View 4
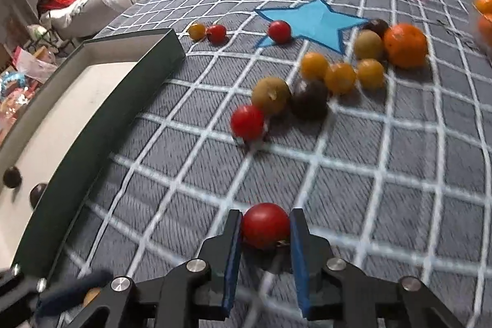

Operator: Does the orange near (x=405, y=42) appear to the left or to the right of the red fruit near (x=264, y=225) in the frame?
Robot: Right.
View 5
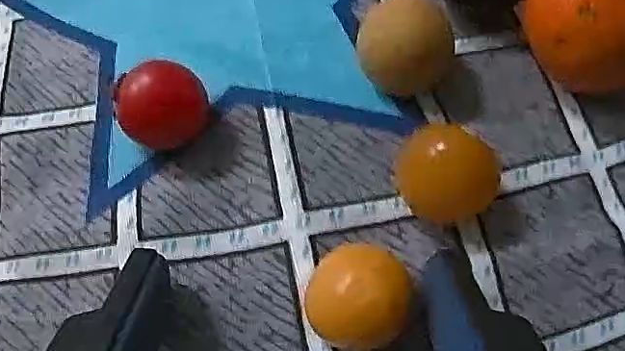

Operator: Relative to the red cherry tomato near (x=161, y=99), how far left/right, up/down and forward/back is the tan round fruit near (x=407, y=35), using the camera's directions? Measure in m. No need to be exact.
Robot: Right: 0.06 m, up: 0.02 m, forward: 0.00 m.
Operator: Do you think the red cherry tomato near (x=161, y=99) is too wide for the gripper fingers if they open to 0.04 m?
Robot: Nope.
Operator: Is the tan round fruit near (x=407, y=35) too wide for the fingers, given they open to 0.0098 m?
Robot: Yep.
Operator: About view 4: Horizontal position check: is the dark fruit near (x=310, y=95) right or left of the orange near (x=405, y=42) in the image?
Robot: Left.
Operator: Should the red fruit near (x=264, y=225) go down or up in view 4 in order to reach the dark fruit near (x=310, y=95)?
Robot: Up.
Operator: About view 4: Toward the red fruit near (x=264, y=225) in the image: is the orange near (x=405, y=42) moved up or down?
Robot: Down.
